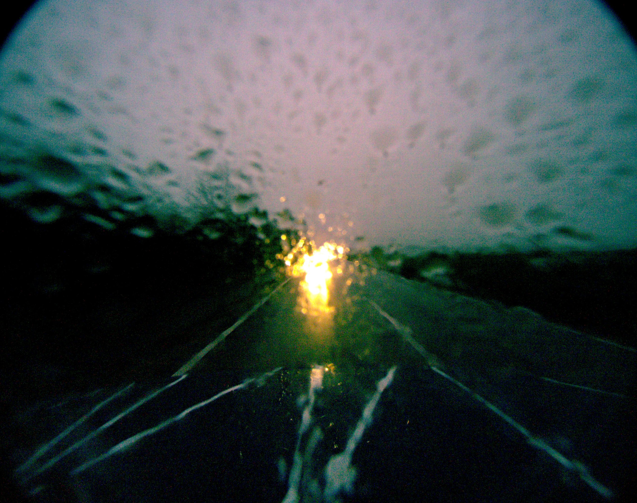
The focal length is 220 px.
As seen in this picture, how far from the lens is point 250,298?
29.6ft

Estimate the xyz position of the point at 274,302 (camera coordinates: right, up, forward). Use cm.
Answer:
(-155, -165, 764)

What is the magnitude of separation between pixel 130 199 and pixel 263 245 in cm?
2091

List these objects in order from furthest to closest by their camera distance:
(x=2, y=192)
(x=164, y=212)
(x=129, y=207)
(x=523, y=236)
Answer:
(x=164, y=212), (x=129, y=207), (x=2, y=192), (x=523, y=236)

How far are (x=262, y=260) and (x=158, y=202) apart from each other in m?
21.7

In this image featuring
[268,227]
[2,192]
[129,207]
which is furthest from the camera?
[268,227]

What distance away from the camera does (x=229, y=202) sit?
2409cm

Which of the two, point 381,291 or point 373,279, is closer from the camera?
point 381,291

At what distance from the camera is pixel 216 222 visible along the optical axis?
17325mm

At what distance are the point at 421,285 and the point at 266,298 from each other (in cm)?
932

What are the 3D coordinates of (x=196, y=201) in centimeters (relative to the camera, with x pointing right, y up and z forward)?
(-1337, 573, 2432)

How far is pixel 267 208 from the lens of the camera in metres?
25.8

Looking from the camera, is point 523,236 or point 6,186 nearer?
point 523,236

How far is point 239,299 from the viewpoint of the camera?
929cm

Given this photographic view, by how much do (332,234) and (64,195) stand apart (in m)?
10.6

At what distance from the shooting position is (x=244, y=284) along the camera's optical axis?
45.6ft

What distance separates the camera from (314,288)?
1018 centimetres

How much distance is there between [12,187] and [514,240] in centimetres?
1399

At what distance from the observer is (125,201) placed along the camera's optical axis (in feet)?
29.6

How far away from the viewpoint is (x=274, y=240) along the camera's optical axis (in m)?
32.1

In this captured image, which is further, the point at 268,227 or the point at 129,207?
the point at 268,227

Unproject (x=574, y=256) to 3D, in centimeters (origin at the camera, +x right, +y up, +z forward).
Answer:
(5890, -53, 5169)

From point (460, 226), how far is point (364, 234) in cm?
101
